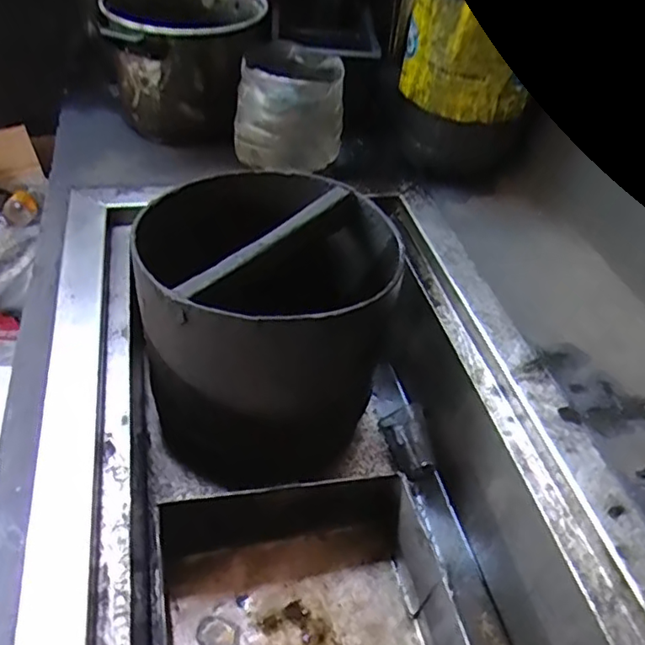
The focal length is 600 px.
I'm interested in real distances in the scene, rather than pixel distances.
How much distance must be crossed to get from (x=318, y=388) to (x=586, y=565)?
12.60 inches

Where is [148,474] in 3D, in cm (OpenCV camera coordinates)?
(-22.3, 19.5, 76.9)

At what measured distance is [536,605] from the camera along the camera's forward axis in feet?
1.964

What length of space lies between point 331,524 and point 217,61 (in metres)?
0.668

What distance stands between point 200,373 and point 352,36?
84.0cm

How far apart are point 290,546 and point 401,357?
1.035 feet

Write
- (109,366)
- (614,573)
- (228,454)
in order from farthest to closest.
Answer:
(228,454) → (109,366) → (614,573)

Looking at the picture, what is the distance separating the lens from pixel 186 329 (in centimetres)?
60.7

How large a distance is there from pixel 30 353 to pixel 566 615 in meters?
0.595

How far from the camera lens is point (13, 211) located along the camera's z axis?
4.303 feet

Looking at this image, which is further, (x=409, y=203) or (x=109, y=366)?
(x=409, y=203)

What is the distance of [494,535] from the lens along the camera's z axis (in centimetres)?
67.9

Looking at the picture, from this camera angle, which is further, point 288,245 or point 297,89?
point 297,89

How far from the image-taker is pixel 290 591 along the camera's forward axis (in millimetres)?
674

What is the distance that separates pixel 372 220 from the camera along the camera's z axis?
0.751 m

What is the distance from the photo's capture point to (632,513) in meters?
0.557

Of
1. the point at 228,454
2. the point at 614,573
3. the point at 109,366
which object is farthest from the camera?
the point at 228,454

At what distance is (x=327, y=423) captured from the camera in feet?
2.446

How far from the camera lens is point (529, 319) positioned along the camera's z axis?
0.745 meters

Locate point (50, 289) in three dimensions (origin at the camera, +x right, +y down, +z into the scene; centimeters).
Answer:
(-31.3, -3.8, 69.2)

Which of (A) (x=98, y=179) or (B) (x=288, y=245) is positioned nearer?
(B) (x=288, y=245)

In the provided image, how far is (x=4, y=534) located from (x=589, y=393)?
585 mm

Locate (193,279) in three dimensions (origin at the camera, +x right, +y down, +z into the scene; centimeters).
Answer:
(-13.2, -4.4, 61.2)
